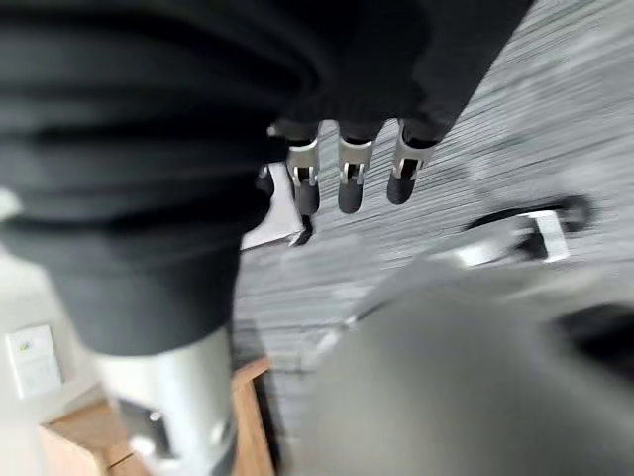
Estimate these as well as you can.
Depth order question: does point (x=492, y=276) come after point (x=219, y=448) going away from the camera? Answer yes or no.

yes

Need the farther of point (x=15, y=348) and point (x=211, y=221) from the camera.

point (x=15, y=348)

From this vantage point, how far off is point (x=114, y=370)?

72 mm

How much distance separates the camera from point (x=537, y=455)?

71 mm

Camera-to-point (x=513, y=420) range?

79 mm

